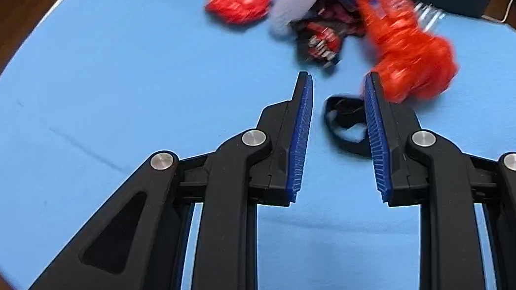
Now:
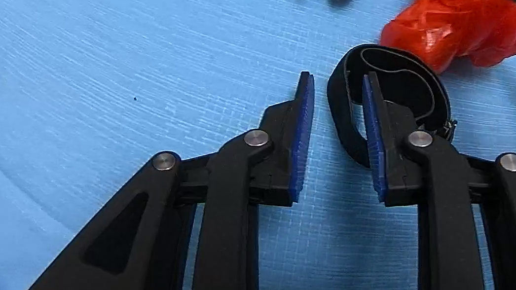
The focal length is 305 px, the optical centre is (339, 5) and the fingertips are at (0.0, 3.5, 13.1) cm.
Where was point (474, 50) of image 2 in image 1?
[420, 87]
